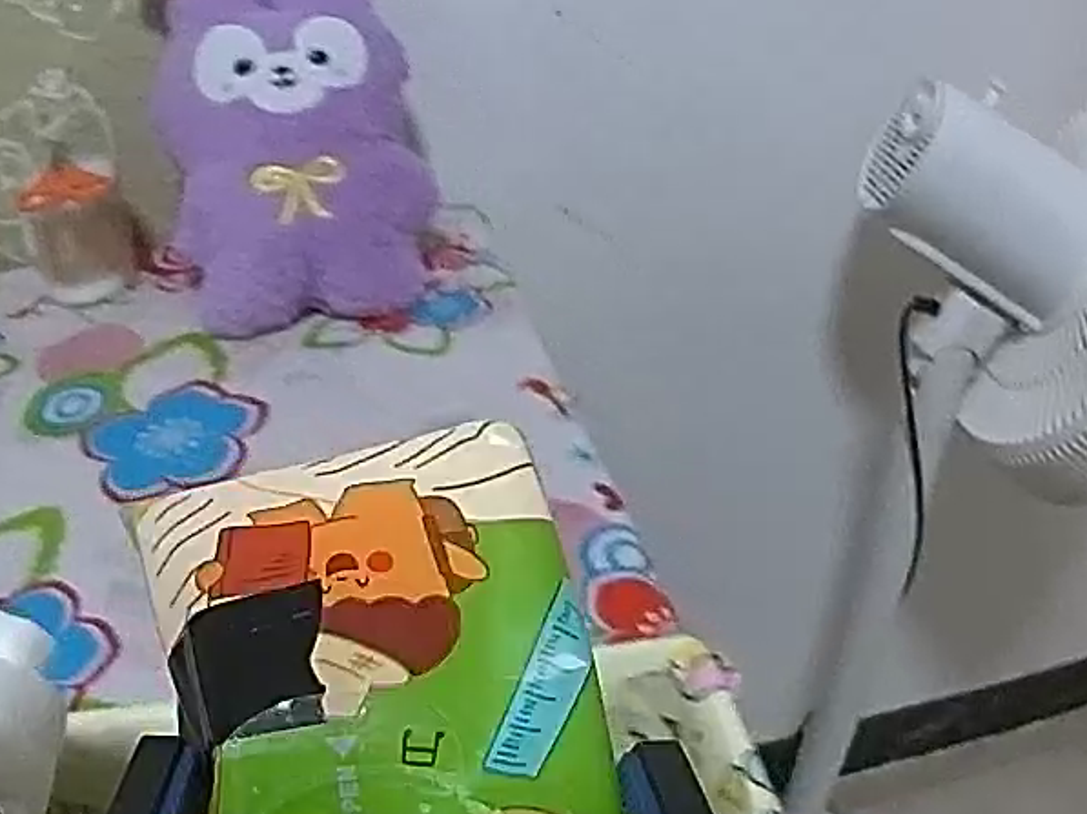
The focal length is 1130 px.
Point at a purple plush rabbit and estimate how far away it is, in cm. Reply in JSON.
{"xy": [281, 90], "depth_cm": 55.0}
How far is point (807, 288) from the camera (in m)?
0.786
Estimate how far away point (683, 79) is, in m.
0.684
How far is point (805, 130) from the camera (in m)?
0.714
